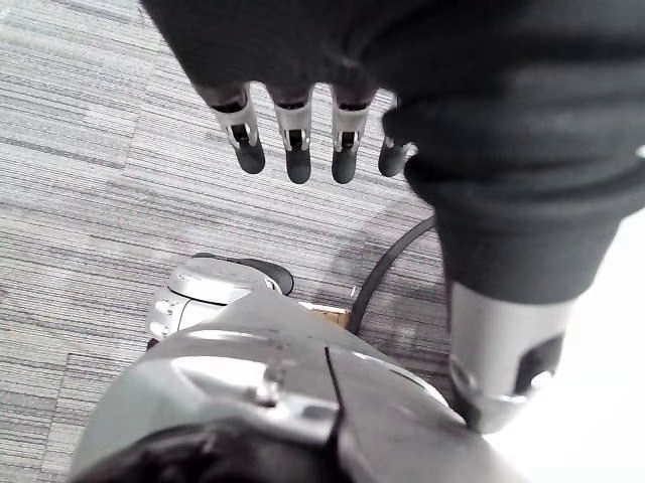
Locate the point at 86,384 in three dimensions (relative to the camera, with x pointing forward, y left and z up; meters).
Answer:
(0.555, 0.450, -0.247)

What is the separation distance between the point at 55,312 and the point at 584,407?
2.602ft

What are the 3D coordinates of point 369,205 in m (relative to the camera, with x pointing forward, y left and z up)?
(0.682, -0.085, 0.100)

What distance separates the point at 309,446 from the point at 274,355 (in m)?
0.038

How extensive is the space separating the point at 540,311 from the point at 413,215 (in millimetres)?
660

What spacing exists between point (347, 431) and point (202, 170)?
645mm

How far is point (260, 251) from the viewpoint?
62.7 cm

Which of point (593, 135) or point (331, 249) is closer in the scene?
point (593, 135)

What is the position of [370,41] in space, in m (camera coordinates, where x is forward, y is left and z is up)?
(0.061, -0.008, 0.042)

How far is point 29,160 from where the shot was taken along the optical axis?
569 mm

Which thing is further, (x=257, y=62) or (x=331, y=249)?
(x=331, y=249)

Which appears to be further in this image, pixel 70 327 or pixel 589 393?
pixel 70 327

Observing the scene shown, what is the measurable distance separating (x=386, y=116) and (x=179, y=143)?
0.661 m

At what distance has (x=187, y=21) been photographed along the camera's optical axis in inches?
2.87

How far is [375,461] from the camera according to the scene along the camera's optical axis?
6.7cm

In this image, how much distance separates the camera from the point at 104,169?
590mm

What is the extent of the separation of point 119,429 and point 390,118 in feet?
0.346

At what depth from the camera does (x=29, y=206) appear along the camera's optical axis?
56.3 centimetres

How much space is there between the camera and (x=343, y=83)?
0.326 ft

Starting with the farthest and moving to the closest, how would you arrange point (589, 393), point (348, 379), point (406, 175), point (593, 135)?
point (589, 393) > point (348, 379) > point (406, 175) > point (593, 135)

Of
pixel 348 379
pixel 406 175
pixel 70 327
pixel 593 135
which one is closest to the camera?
pixel 593 135

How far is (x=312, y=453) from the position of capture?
0.069 m

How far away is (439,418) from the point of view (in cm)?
9.2
